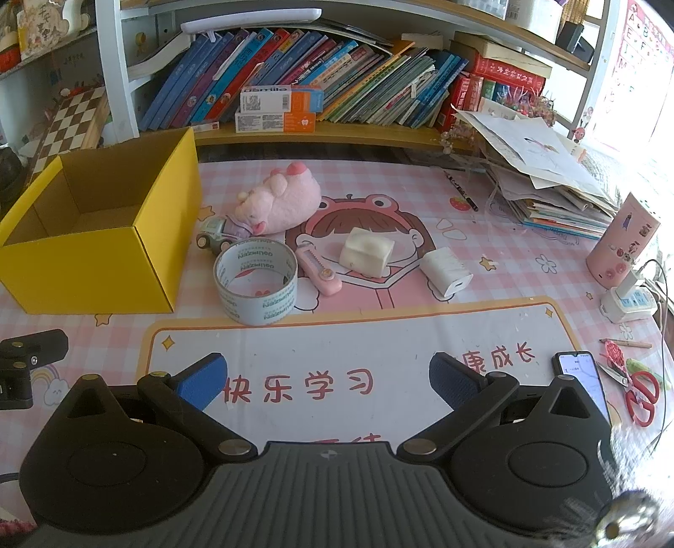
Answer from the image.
(1) If something were placed exactly halfway between the bookshelf seen at (337, 83) and the small toy car seen at (215, 237), would it appear to the left of the bookshelf seen at (337, 83)?
Solution: Yes.
(2) If you subtract the horizontal image position of the pink utility knife seen at (318, 269) from that of the white charger seen at (445, 272), measured from the left edge, is the result positive?
Solution: Yes.
(3) To slip past the white charger seen at (445, 272) without contact, should the gripper travel along the left or right part of the frame?
Solution: Left.
(4) Always grabbing the rightmost remaining item in view, which of the small toy car seen at (215, 237) or the pink utility knife seen at (318, 269) gets picked second?
Solution: The small toy car.
